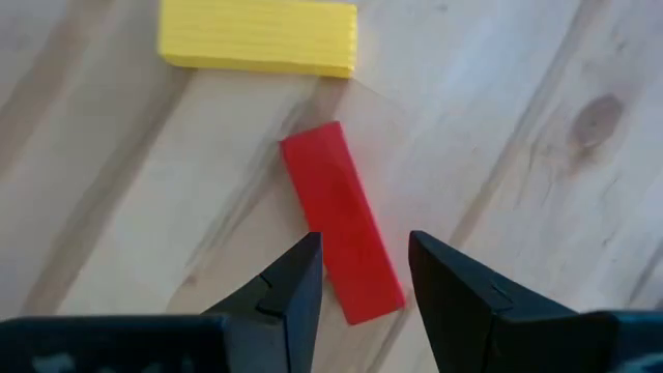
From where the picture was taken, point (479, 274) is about 7.5 cm away.
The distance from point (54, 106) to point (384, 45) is 14.0 cm.
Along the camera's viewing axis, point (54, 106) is 13.7 cm out.
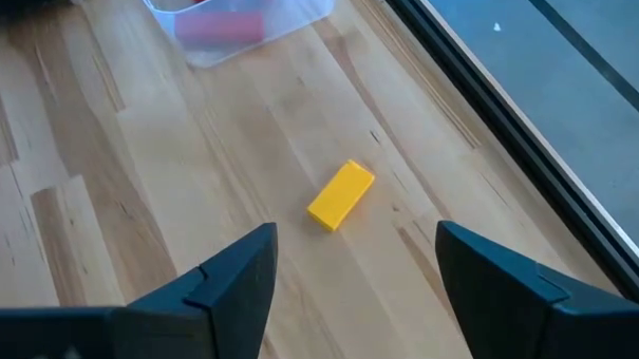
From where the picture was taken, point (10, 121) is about 32.9 cm away.
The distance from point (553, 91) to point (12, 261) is 174.8 cm.
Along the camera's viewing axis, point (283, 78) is 35.5 cm out.
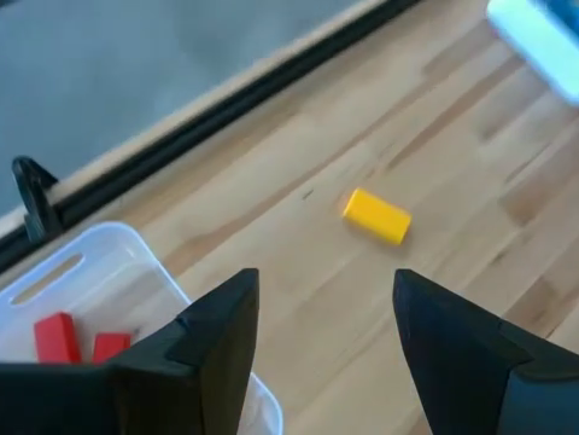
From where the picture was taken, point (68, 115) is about 134.9 cm away.
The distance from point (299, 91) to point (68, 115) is 121.9 cm.
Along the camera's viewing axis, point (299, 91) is 42.9 cm out.
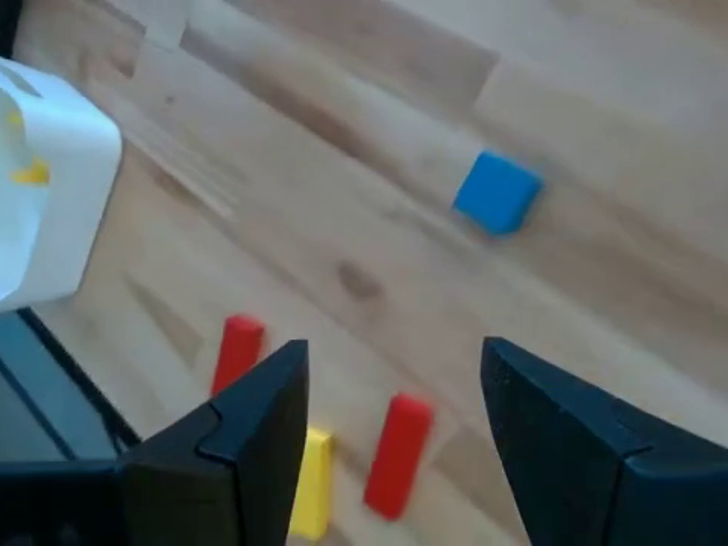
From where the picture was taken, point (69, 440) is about 49.3 cm away.
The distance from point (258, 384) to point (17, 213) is 53.0 cm.
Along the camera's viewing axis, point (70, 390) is 48.5 cm out.
